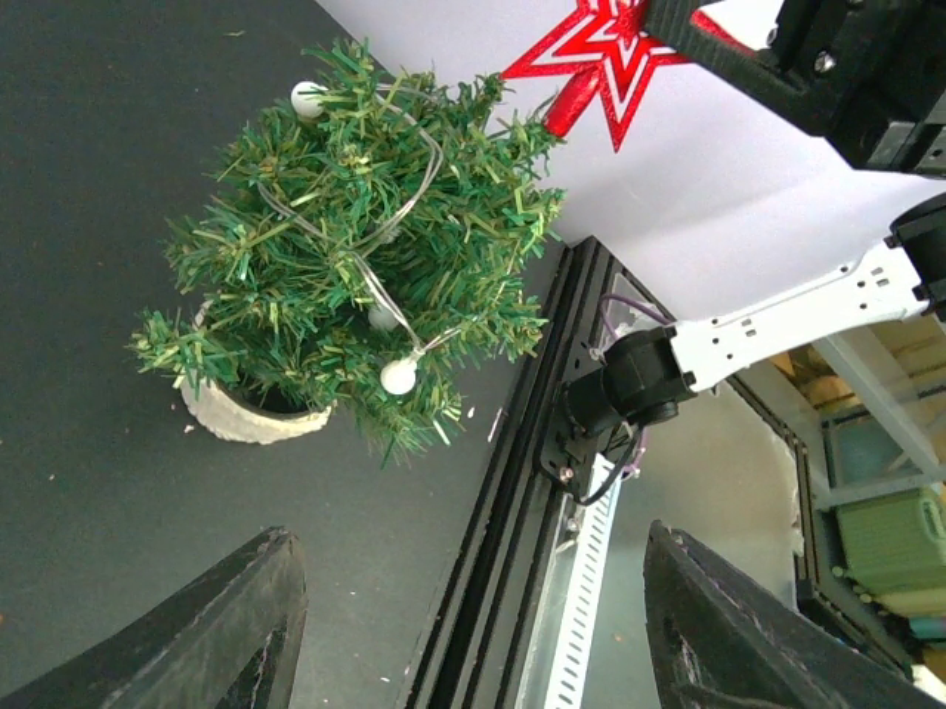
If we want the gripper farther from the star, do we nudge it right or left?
left
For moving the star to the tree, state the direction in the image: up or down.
down
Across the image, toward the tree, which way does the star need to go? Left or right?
left
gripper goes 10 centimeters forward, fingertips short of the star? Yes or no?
yes
